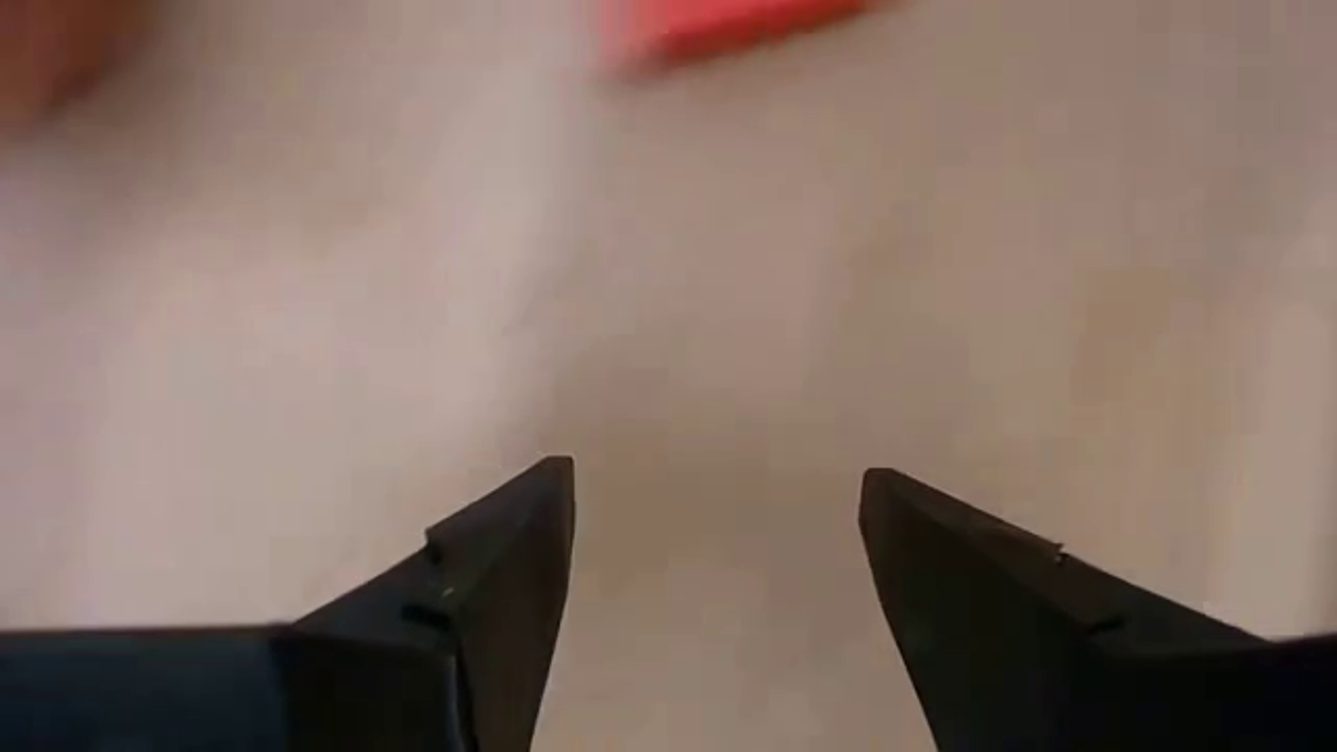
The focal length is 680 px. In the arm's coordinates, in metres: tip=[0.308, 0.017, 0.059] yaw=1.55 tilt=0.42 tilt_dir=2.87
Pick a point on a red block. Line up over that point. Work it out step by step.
Red block: at (657, 42)
Going straight down, the gripper lands at: (686, 470)
Error right in the picture: about -0.008 m
Error up in the picture: about 0.109 m
Picture right, in the arm's axes = (cos(yaw), sin(yaw)) = (cos(1.55), sin(1.55)) = (0.021, 1.000)
Picture up, in the arm's axes = (-sin(yaw), cos(yaw)) = (-1.000, 0.021)
Move = error right * picture right + error up * picture up = -0.008 * (0.021, 1.000) + 0.109 * (-1.000, 0.021) = (-0.109, -0.006) m
New position = tip + move = (0.308, 0.017) + (-0.109, -0.006) = (0.199, 0.011) m
Length of the move = sqrt((-0.109)^2 + (-0.006)^2) = 0.109 m
Already lined up (within 0.02 m)? 0.109 >= 0.02, so no
